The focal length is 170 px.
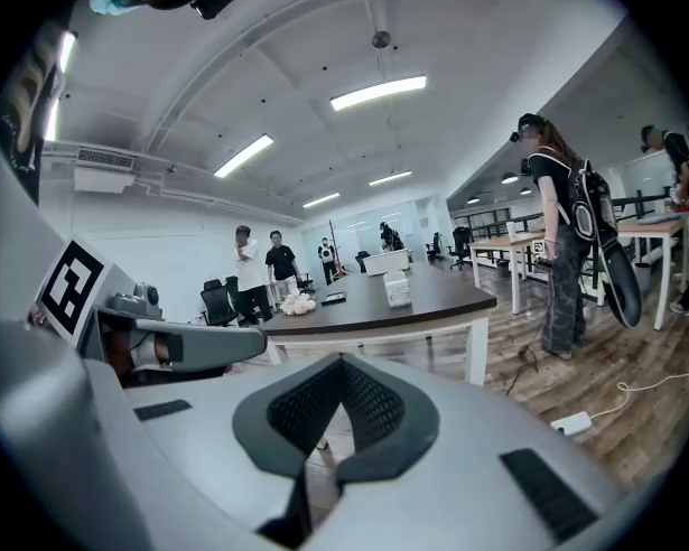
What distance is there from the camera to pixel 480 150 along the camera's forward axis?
7.230 feet

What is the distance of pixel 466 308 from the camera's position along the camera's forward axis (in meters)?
0.376

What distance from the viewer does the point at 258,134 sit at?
255.2 centimetres

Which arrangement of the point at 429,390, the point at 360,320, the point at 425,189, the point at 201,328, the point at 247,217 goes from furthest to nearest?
1. the point at 425,189
2. the point at 247,217
3. the point at 360,320
4. the point at 201,328
5. the point at 429,390

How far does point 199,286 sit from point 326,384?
4.012 m

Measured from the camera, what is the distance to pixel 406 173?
4.073m

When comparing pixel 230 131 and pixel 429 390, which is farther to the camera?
pixel 230 131

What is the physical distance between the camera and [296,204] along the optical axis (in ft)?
19.191

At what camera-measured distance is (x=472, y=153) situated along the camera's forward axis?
248.3 centimetres

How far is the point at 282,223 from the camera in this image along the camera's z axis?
565.8 centimetres

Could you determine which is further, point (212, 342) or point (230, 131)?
point (230, 131)

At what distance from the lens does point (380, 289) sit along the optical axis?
2.612 feet

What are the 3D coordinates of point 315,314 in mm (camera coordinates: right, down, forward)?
(-113, 151, 645)

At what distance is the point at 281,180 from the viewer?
4569mm

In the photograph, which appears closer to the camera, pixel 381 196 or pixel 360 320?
pixel 360 320

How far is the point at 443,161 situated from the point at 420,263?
4571 mm

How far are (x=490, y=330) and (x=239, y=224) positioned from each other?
17.534 ft

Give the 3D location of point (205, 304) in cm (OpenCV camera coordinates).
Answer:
(-255.1, 53.5, 259.0)

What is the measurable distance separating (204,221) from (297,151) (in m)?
2.730

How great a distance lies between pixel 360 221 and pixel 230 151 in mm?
4236

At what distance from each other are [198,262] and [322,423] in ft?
13.553

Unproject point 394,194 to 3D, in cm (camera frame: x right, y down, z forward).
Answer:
(166.9, -268.9, 514.9)

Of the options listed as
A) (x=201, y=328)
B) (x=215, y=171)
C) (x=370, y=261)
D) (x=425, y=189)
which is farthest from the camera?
(x=425, y=189)
